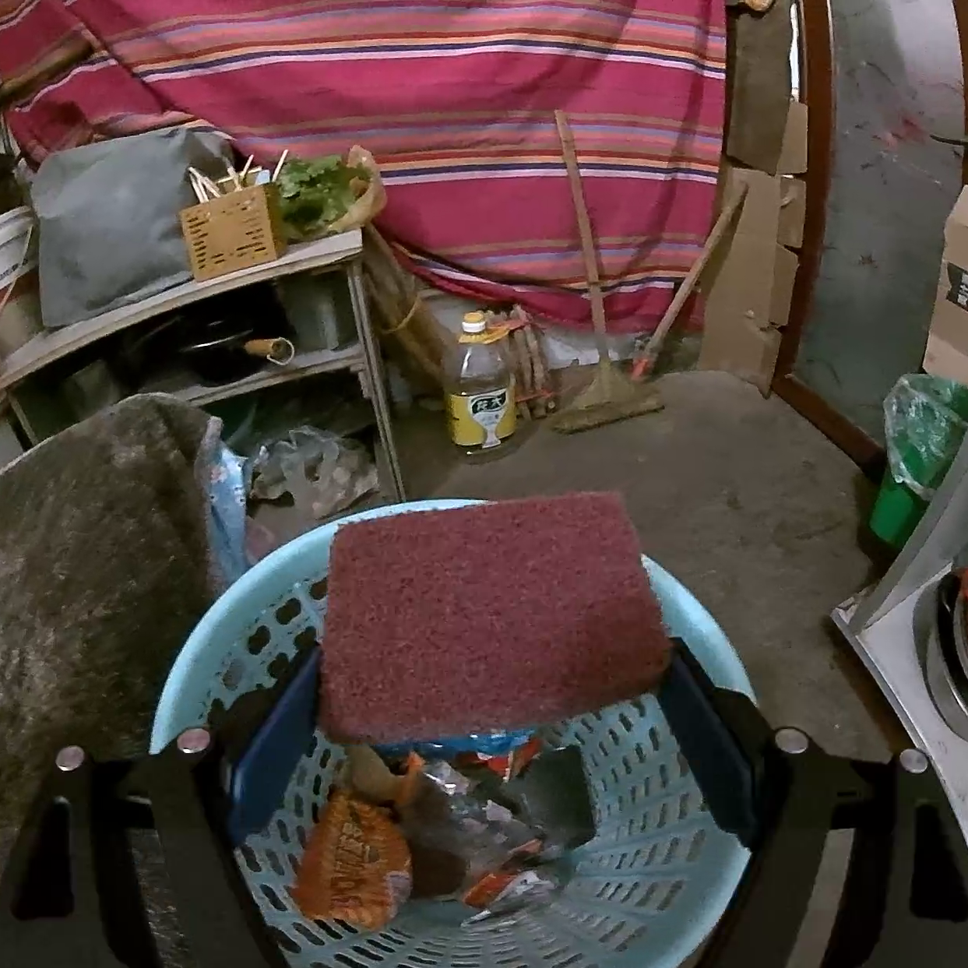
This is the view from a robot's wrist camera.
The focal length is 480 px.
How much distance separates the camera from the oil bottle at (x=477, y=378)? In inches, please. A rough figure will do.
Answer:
About 40in
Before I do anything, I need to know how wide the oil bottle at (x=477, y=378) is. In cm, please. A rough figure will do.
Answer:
About 15cm
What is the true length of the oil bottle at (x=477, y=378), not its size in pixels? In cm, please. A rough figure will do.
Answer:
About 33cm
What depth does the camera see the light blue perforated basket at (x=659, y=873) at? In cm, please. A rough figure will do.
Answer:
About 16cm
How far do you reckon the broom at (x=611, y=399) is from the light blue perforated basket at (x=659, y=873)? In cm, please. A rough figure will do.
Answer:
About 118cm
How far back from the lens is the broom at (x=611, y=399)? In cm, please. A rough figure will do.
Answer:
About 122cm
